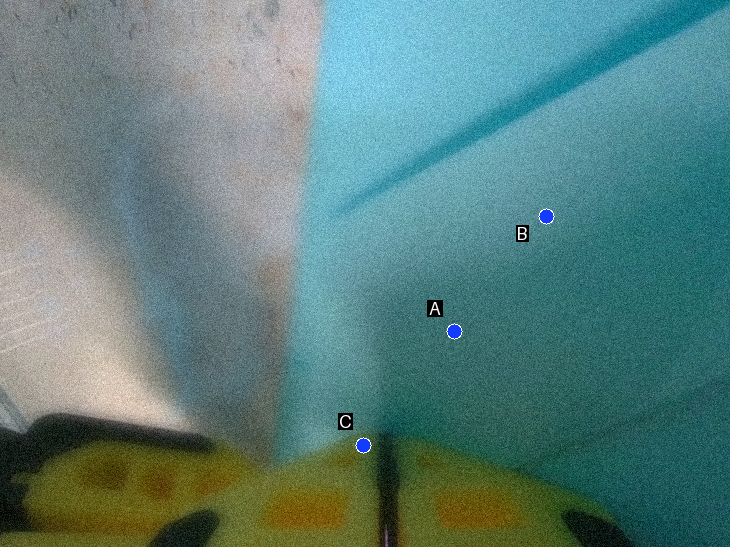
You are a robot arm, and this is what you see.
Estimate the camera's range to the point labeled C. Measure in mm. 82
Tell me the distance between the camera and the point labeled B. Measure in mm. 57
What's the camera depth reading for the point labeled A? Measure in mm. 73
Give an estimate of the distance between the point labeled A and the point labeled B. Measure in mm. 23
